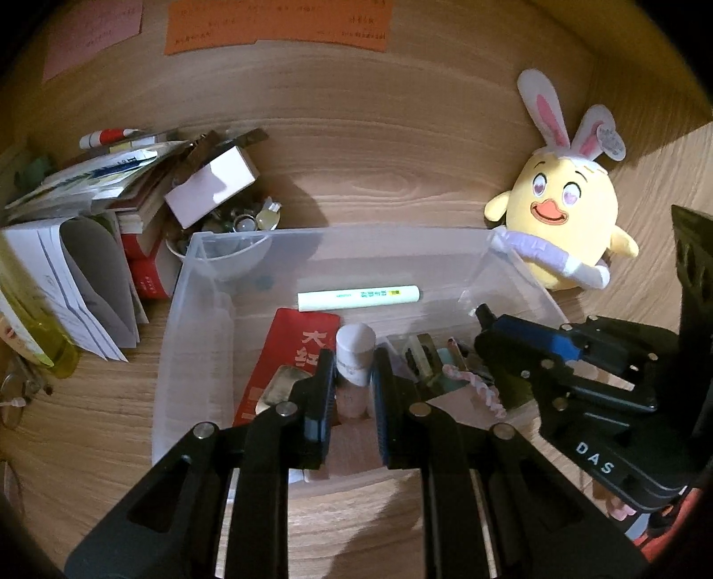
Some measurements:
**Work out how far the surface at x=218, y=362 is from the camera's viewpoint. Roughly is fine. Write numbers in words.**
seventeen centimetres

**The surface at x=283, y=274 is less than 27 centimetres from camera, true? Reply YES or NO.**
YES

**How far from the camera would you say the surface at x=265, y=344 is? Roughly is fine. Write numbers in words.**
nineteen centimetres

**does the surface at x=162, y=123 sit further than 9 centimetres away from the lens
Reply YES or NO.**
YES

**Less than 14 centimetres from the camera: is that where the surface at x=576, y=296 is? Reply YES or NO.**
NO

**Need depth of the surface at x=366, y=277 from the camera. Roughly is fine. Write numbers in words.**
twenty-three centimetres

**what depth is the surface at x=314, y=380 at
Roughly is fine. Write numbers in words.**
ten centimetres

